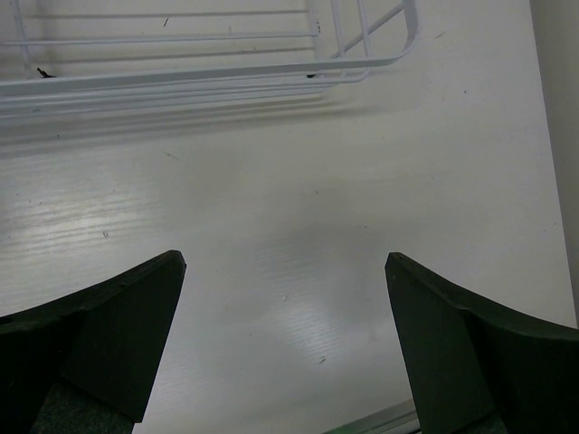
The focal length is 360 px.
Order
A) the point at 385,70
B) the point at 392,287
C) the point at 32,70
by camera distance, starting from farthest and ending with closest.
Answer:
1. the point at 385,70
2. the point at 32,70
3. the point at 392,287

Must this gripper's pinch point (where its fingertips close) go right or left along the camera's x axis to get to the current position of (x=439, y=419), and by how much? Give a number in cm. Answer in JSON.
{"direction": "right", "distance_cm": 4.3}

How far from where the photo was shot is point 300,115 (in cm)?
28.6

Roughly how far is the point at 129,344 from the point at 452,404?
91 mm

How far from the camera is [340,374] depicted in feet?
0.97

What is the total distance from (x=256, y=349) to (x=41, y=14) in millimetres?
281

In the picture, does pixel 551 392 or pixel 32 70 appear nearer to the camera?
pixel 551 392

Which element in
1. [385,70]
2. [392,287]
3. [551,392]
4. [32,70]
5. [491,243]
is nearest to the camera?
[551,392]

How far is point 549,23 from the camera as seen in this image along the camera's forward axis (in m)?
0.36

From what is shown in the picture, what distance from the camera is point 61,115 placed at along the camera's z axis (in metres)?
0.24

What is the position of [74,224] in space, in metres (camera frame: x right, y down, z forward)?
(-0.153, 0.007, 0.242)

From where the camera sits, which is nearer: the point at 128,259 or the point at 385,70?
the point at 128,259

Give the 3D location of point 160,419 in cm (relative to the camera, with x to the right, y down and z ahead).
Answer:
(-10.0, 15.0, 25.7)

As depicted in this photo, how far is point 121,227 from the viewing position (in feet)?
0.82

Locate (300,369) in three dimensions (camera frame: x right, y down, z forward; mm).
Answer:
(3, 125, 286)

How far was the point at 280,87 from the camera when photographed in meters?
0.28

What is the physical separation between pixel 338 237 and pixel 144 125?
172 mm

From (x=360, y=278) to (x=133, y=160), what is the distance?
200mm

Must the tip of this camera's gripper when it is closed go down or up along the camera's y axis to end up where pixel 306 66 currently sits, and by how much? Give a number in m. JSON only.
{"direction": "up", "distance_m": 0.091}

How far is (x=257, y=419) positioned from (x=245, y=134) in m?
0.22

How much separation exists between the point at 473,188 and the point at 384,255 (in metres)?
0.11

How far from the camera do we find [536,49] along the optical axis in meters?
0.35

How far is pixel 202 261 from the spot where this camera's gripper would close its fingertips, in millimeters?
134

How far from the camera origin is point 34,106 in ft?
0.77

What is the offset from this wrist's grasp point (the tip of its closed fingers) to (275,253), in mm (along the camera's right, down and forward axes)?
(-11, 12, 131)

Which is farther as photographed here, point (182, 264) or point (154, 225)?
point (154, 225)

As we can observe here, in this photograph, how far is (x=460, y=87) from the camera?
328mm
